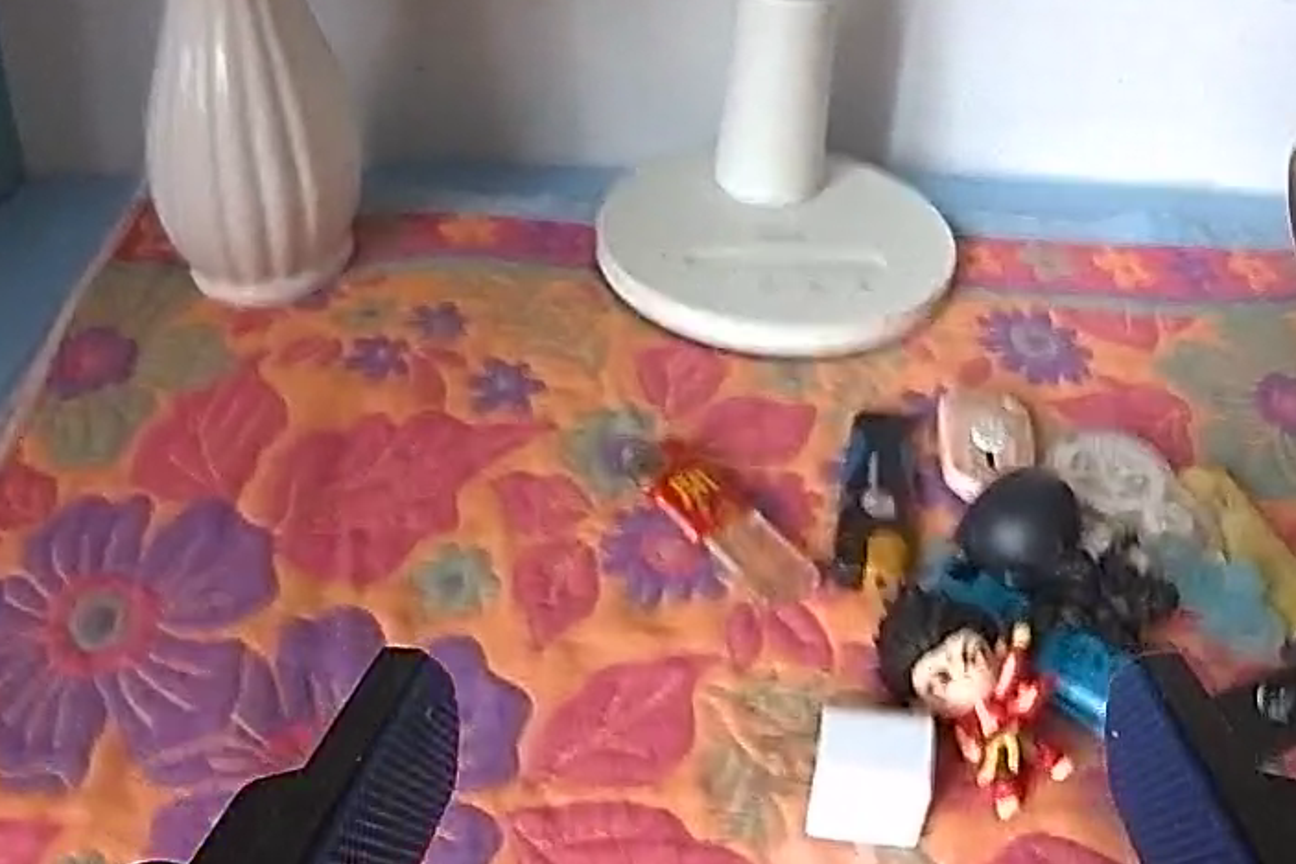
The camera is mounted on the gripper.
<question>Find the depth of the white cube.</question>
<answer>0.262 meters.</answer>
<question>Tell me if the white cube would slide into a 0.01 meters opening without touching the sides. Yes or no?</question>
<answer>No.</answer>
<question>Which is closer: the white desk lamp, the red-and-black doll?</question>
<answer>The red-and-black doll.</answer>
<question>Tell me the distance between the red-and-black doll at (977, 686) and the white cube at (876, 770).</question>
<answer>0.043 meters.</answer>
